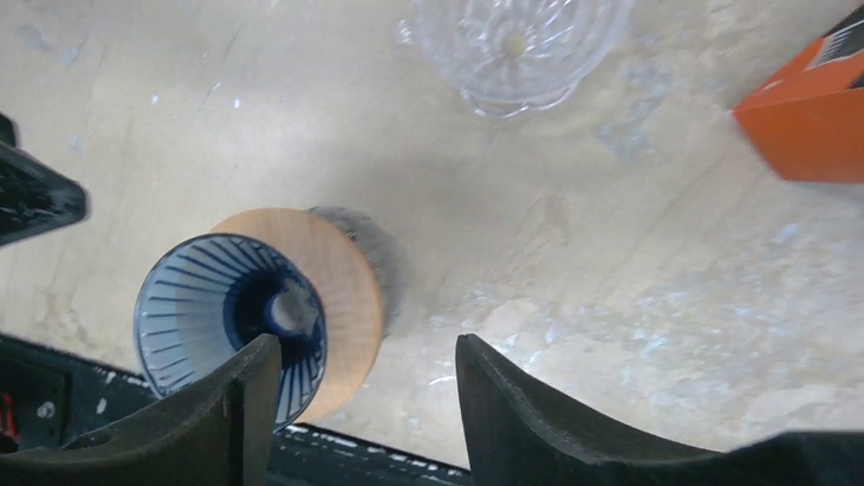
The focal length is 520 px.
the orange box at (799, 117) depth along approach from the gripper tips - 0.141 meters
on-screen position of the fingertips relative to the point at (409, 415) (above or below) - Above
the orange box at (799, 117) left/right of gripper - Right
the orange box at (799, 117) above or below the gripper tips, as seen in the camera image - Above
